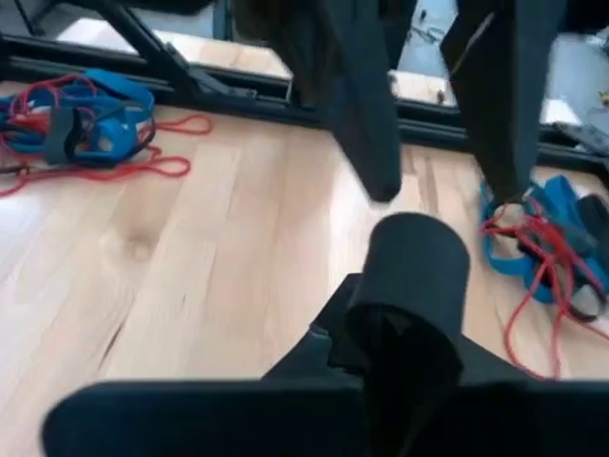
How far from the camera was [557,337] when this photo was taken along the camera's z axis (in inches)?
12.75

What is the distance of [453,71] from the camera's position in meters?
0.13

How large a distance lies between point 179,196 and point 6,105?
0.18m

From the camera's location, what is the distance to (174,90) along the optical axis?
0.47m

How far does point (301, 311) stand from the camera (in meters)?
0.31

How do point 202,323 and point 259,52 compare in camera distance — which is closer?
point 202,323

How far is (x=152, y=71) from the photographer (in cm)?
47.1

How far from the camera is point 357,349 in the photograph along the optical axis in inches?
2.62

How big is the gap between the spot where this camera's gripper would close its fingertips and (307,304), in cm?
21.4

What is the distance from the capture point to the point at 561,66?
307.8 centimetres

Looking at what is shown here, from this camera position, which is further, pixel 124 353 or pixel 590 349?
pixel 590 349

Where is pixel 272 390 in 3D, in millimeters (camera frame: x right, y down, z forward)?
(-3, 14, 36)

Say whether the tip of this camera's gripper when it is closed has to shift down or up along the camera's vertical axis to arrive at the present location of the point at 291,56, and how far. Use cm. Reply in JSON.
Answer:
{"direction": "up", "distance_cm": 6.9}

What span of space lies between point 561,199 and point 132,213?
0.42 meters

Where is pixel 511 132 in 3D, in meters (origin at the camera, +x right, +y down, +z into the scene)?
(0.052, -0.024, 0.100)

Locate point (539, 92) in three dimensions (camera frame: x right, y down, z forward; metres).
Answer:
(0.059, -0.034, 0.101)

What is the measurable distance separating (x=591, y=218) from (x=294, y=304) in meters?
0.32

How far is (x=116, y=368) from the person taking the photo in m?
0.27

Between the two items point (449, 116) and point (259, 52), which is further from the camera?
point (259, 52)

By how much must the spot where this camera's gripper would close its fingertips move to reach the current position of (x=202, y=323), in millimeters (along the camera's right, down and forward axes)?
(-87, 49, 187)

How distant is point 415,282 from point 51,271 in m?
0.31

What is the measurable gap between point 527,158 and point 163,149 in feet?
1.26

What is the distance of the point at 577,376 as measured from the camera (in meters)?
0.30

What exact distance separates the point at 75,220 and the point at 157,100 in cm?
18.8

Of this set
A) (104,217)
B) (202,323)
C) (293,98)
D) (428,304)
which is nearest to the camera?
(428,304)

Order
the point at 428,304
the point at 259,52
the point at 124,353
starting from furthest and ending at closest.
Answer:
the point at 259,52 → the point at 124,353 → the point at 428,304

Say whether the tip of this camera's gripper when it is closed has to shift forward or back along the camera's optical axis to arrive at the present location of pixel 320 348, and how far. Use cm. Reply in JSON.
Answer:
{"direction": "back", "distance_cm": 4.2}
